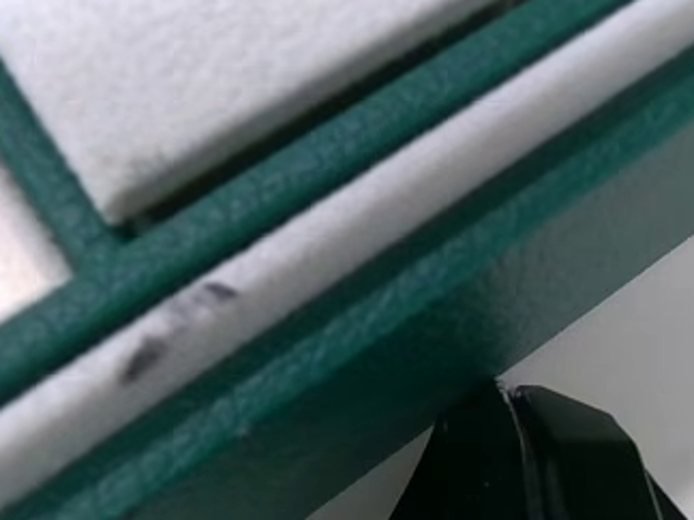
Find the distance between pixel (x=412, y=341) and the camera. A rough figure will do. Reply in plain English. About 6 centimeters.
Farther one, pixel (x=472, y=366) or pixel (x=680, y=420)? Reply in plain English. The more distant is pixel (x=680, y=420).
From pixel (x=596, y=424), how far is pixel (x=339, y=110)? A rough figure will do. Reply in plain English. They're about 4 centimeters apart.
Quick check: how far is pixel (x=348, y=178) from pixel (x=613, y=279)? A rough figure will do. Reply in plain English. ~5 centimeters
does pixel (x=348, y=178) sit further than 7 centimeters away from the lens Nope.
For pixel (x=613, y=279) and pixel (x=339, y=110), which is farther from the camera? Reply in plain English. Pixel (x=613, y=279), it's more distant.
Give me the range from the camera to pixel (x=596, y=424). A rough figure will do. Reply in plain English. 8 centimeters or so.
